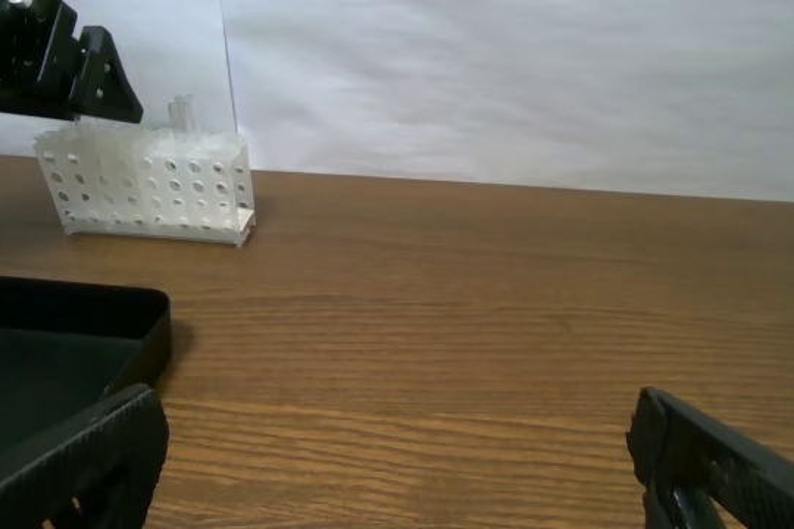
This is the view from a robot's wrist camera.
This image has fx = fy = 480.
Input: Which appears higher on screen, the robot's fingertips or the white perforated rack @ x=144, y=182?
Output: In the photo, the white perforated rack @ x=144, y=182 appears higher than the robot's fingertips.
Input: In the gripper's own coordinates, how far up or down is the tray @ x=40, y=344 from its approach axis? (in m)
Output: The up/down offset of the tray @ x=40, y=344 from the tool axis, in the end effector's frame, is 0.132m down.
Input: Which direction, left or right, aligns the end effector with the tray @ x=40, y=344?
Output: It's left for the tray @ x=40, y=344.
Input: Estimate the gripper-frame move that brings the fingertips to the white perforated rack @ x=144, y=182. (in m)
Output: The fingertips will meet the white perforated rack @ x=144, y=182 after a gripper-frame move of 0.236m to the left, 0.064m down and 0.345m forward.
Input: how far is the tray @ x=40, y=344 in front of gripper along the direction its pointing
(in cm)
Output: 19.3cm in the pointing direction.
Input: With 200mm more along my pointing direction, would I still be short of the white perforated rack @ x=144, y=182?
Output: Yes
